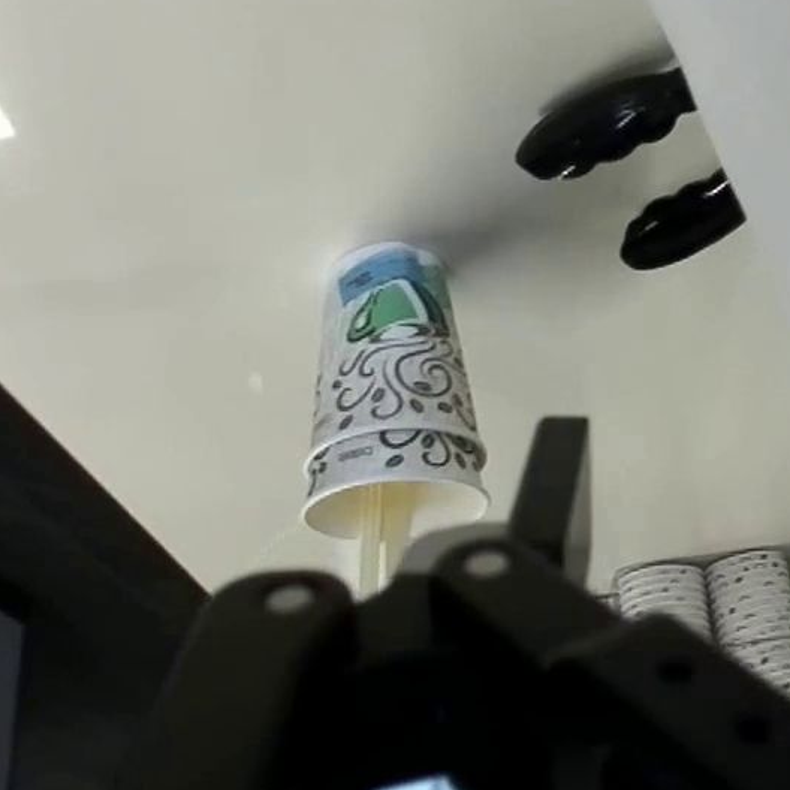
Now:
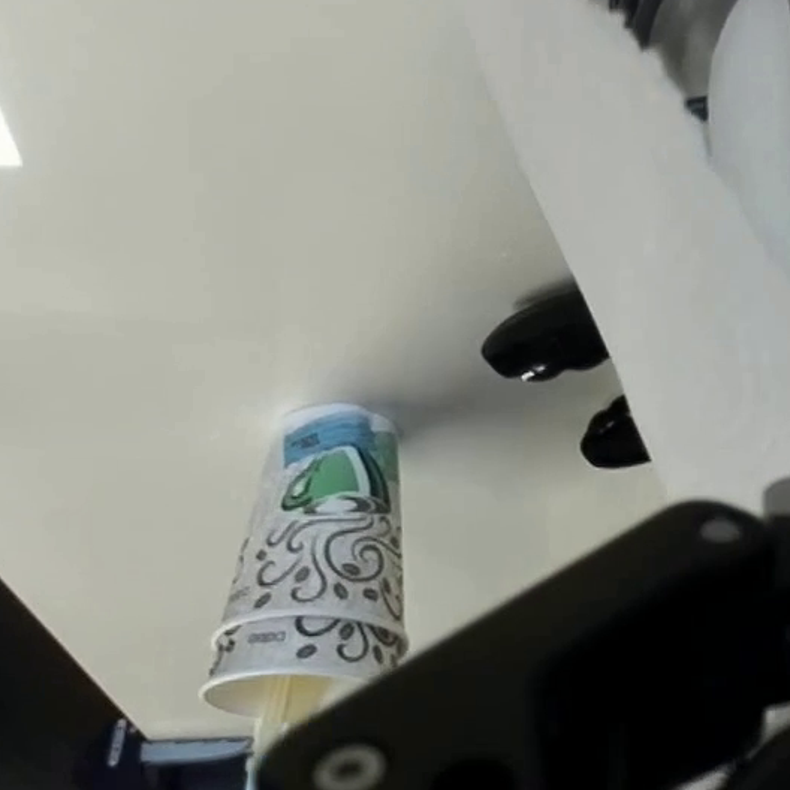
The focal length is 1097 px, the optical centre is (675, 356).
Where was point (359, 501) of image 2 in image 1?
[420, 327]
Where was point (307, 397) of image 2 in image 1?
[352, 241]
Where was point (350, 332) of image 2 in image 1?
[388, 162]
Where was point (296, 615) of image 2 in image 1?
[380, 430]
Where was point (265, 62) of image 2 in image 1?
out of view
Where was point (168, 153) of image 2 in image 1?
out of view
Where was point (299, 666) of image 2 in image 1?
[390, 474]
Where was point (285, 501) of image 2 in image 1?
[350, 335]
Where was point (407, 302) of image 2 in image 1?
[438, 122]
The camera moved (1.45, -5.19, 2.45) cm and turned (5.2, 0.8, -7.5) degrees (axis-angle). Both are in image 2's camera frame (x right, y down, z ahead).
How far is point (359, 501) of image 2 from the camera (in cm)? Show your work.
In image 1: (420, 327)
Lens distortion: small
Corrected for the turn = (420, 327) rotated by (-5.2, -0.8, 7.5) degrees = (403, 392)
Disparity in y = 392 - 501 = -109 px
Pixels from centre = 392 - 356 = 36 px
Depth = (focal length * move down - pixels from centre * move ahead) / disparity = (1097 * (-5.19) - 36 * 2.45) / (-109) = (-5693.43 - 88.2) / (-109) = -5781.63 / (-109) = 53.0 cm
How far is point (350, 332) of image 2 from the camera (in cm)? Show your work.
In image 1: (388, 162)
Lens distortion: small
Corrected for the turn = (388, 162) rotated by (-5.2, -0.8, 7.5) degrees = (397, 226)
Disparity in y = 226 - 332 = -106 px
Pixels from centre = 226 - 356 = -130 px
Depth = (focal length * move down - pixels from centre * move ahead) / disparity = (1097 * (-5.19) - (-130) * 2.45) / (-106) = (-5693.43 - (-318.5)) / (-106) = -5374.93 / (-106) = 50.7 cm
